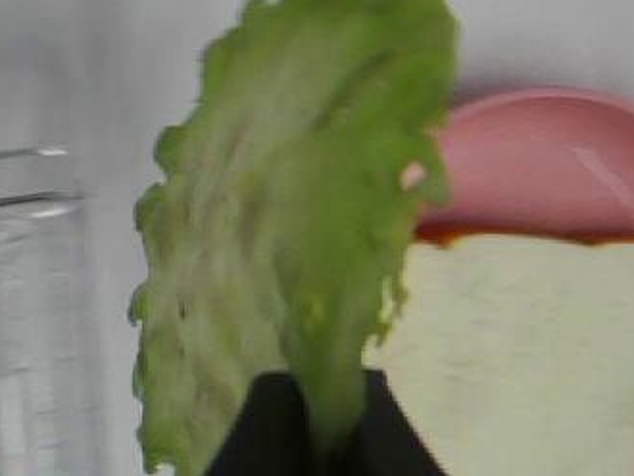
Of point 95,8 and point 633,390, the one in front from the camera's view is point 95,8.
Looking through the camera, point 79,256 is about 0.282 m away.
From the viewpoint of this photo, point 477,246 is 0.312 m away.
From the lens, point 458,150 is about 0.324 m away.
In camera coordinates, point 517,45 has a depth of 0.346 m.
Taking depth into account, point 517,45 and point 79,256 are 0.175 m apart.
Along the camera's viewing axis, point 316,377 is 0.107 m out.
